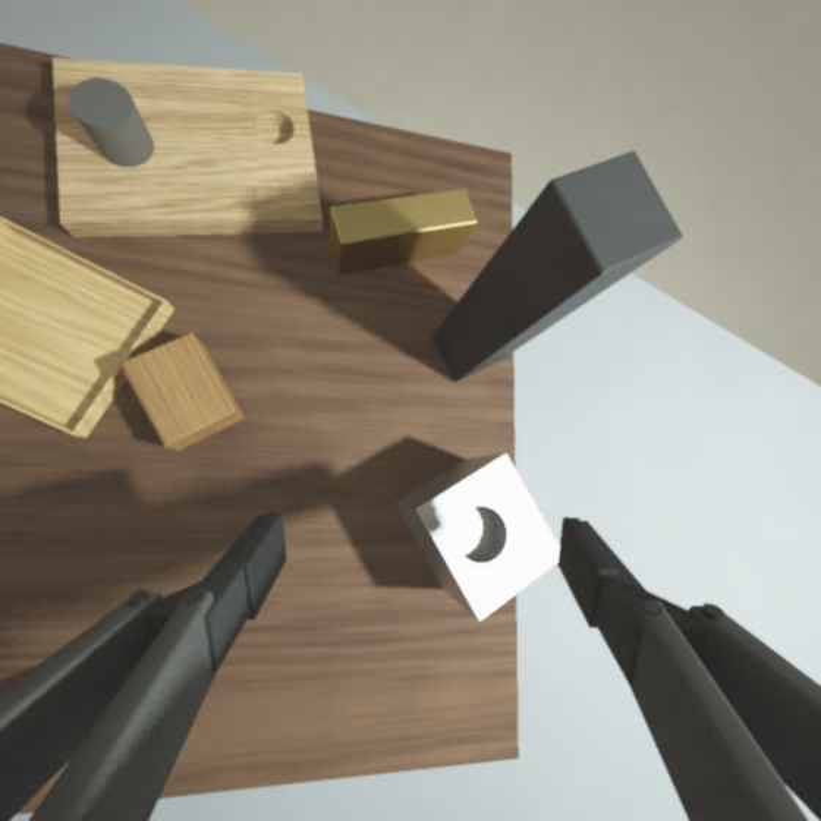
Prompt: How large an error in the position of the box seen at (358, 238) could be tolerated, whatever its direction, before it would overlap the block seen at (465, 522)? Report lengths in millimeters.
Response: 143mm.

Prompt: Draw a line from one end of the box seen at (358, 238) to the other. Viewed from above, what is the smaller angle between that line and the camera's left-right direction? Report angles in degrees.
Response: 17 deg.

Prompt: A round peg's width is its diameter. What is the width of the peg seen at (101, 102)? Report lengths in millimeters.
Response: 30mm.

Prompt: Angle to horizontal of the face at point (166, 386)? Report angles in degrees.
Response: 0 deg.

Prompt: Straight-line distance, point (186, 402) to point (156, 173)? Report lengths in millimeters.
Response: 146mm.

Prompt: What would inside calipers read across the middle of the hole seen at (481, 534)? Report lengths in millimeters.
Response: 28mm.

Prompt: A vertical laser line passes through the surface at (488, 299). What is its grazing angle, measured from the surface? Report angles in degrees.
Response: 0 deg.

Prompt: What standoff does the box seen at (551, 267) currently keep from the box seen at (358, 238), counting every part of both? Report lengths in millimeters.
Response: 49mm.

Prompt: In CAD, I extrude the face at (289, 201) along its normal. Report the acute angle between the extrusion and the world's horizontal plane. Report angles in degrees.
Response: 90 deg.

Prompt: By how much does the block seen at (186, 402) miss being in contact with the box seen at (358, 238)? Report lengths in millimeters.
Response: 97mm.

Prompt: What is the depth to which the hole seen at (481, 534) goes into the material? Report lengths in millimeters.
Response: 13mm.

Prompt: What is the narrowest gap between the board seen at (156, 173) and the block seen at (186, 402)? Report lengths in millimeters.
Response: 75mm.

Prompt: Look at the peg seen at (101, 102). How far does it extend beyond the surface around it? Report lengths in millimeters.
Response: 28mm.

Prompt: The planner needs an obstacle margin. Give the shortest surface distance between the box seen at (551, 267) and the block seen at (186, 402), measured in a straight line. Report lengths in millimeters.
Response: 132mm.

